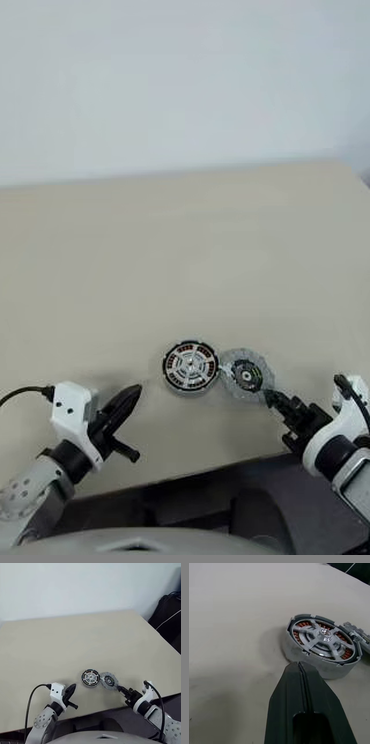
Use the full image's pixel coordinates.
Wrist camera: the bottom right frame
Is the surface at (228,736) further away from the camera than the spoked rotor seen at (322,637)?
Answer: no
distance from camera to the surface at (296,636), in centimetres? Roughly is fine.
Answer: 15 centimetres
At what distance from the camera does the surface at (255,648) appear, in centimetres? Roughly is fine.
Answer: 16 centimetres
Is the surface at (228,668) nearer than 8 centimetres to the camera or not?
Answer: no
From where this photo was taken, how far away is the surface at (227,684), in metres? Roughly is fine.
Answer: 0.12 metres
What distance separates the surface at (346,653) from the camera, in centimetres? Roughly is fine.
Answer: 16 centimetres
